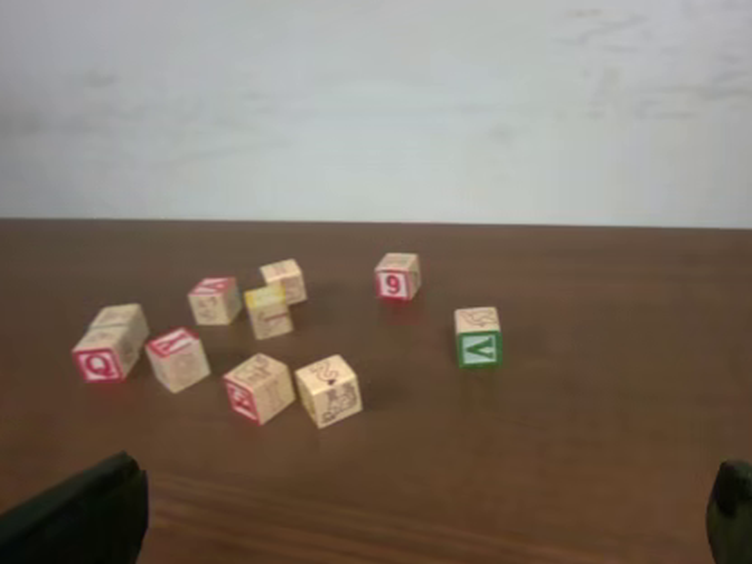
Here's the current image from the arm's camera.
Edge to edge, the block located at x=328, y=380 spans 3.8 cm.
